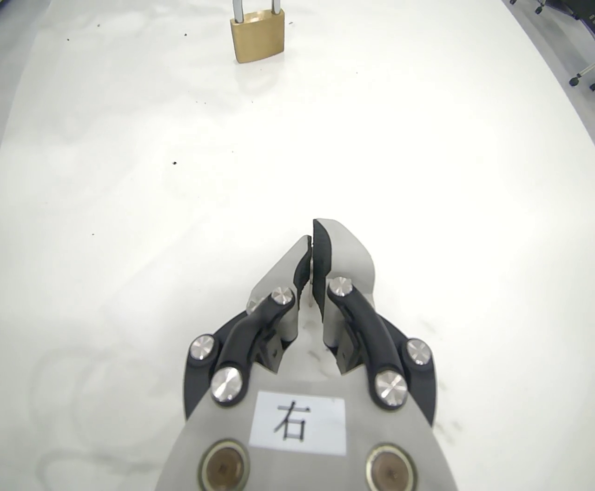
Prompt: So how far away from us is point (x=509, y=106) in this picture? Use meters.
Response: Around 0.206 m.

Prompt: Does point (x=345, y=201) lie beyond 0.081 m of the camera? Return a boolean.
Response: True

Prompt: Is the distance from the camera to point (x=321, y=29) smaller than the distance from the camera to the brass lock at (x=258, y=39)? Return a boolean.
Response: False

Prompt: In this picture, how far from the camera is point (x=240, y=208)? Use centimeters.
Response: Around 15.4 cm.

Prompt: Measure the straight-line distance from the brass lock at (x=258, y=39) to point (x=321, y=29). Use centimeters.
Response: Around 7.7 cm.

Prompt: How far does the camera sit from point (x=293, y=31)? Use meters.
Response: Around 0.210 m.

